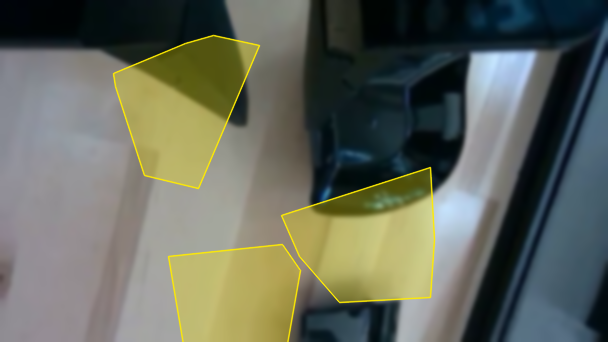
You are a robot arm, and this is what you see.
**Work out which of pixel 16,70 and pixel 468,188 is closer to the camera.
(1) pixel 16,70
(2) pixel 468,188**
(1) pixel 16,70

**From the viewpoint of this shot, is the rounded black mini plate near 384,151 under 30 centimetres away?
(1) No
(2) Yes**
(2) Yes

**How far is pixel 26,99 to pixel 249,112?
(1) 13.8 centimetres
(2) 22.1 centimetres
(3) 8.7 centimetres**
(3) 8.7 centimetres

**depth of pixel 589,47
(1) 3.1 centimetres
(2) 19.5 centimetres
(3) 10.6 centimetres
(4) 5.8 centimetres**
(2) 19.5 centimetres

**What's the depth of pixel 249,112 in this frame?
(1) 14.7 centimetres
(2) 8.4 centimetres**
(1) 14.7 centimetres

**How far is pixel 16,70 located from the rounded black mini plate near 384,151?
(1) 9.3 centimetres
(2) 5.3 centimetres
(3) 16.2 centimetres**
(3) 16.2 centimetres

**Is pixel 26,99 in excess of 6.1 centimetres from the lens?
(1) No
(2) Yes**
(2) Yes

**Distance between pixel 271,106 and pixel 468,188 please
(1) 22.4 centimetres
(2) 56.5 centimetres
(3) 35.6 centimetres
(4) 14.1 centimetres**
(4) 14.1 centimetres

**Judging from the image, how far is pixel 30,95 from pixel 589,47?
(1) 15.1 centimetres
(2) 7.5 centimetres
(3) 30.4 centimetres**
(3) 30.4 centimetres

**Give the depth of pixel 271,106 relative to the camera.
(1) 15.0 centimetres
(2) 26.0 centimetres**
(1) 15.0 centimetres

